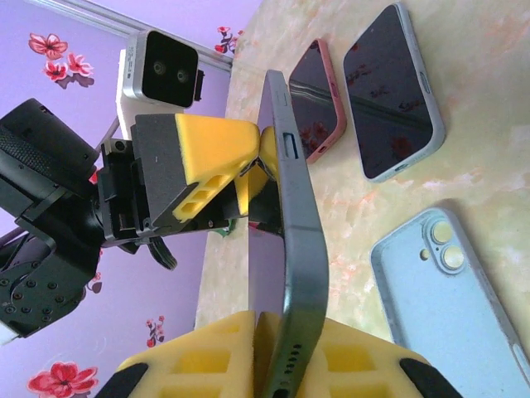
The lateral correction needed for the pale blue-grey phone case @ (444, 311) is to the right.
The forward distance from the fingertips along the tool axis to the pale blue-grey phone case @ (444, 311) is 8.2 centimeters.
